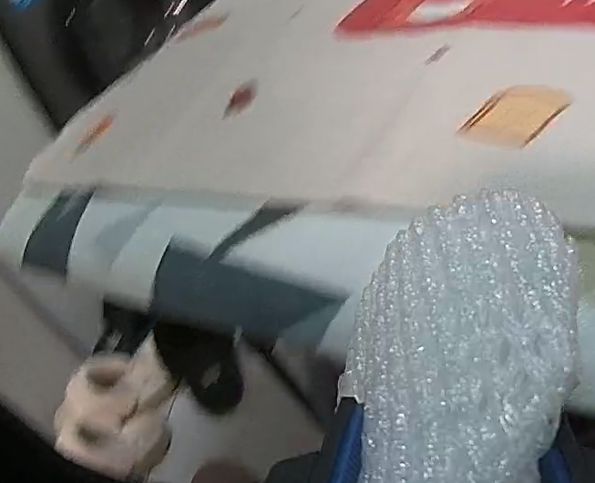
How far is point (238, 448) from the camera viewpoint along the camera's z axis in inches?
31.53

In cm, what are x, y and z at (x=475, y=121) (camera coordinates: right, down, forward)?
(8.4, -5.9, 25.9)

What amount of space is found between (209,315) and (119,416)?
73.8 centimetres

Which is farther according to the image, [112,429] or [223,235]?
[112,429]

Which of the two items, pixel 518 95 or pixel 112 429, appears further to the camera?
pixel 112 429

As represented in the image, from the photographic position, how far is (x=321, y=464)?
0.304 ft

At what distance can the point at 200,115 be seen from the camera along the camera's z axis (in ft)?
1.31

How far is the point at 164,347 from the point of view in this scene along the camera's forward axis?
0.92m

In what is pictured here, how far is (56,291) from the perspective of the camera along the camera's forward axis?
40.18 inches

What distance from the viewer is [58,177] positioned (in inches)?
17.60

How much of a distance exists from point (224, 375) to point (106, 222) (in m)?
0.58

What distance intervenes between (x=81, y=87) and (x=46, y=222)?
2.454 ft

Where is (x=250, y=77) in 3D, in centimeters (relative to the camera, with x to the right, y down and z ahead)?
(-4.0, -12.3, 41.6)

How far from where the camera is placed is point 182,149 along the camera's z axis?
1.215 ft

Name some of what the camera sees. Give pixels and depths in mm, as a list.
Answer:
- foam wrap (457, 448): 80 mm

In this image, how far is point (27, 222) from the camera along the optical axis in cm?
42.8

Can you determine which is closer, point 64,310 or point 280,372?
point 280,372

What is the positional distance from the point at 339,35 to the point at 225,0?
0.29 metres
